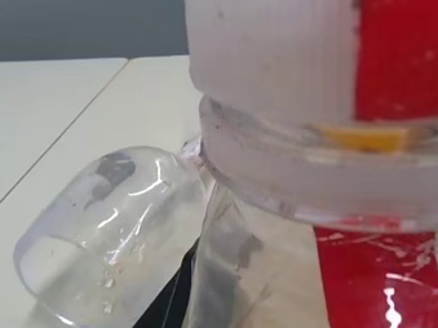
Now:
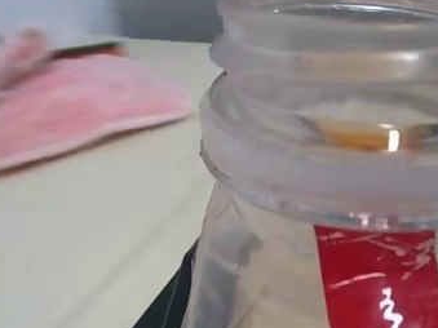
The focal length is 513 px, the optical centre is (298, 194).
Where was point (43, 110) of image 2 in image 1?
out of view
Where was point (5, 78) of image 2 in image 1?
out of view
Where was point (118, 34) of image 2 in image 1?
out of view
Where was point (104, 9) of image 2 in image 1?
out of view
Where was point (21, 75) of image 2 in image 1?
out of view
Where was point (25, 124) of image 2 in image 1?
out of view
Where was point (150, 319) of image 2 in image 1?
on the gripper
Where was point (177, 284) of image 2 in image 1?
on the gripper
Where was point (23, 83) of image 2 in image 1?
out of view
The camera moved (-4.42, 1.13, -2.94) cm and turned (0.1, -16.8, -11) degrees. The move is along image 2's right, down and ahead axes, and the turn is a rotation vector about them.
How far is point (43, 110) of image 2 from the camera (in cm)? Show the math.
Same point in image 1: out of view, so can't triangulate
Depth by eye ~ 44.7 cm
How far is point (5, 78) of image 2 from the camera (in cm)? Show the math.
Same point in image 1: out of view, so can't triangulate
Depth by eye ~ 47.4 cm
